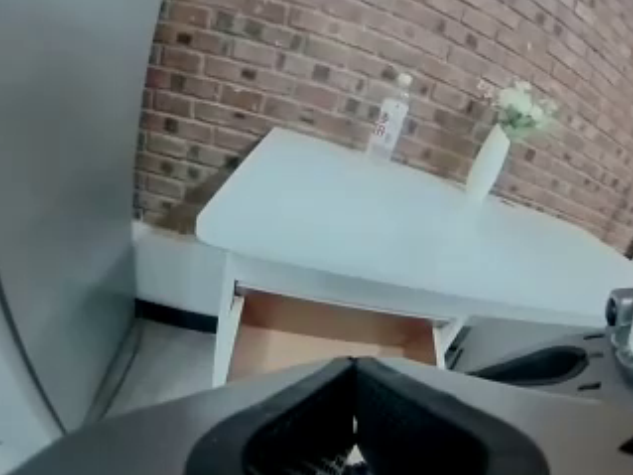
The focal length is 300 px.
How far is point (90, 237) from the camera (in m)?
0.516
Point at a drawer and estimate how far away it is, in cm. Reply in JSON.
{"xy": [280, 332], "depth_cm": 42.9}
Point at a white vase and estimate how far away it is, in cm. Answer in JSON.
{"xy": [489, 163], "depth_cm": 73.1}
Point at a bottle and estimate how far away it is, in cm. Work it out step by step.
Position in the image: (387, 132)
Edges: (378, 157), (407, 74)
Size in the image = √((407 - 378)² + (157 - 74)²) = 88 px
Actual size ≈ 20.6 cm
Depth = focal length × actual size / size in the image = 300 × 20.6 / 88 = 70.2 cm
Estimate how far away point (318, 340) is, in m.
0.442
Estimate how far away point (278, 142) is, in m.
0.598
